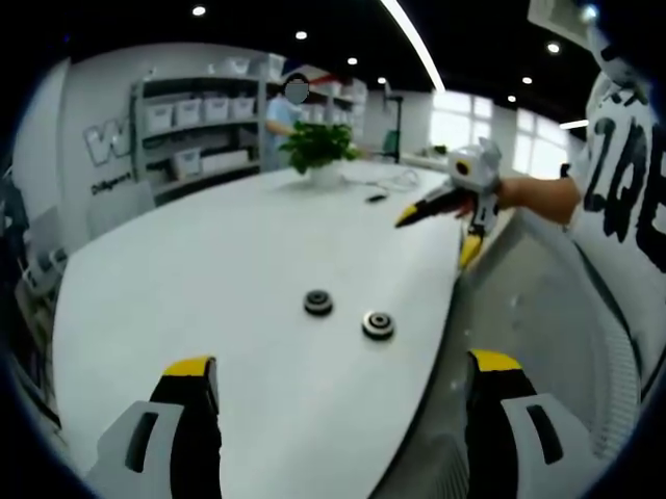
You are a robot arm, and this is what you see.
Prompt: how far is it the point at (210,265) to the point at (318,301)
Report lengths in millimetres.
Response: Just about 259 millimetres.

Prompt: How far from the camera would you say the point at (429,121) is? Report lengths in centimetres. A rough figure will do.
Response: 370 centimetres.

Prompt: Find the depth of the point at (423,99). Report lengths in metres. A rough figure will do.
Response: 3.56 metres, roughly.

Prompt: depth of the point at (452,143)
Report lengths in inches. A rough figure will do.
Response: 144 inches from the camera.

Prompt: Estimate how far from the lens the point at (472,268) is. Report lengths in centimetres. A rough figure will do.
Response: The depth is 36 centimetres.

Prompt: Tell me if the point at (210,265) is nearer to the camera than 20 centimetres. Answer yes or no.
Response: no

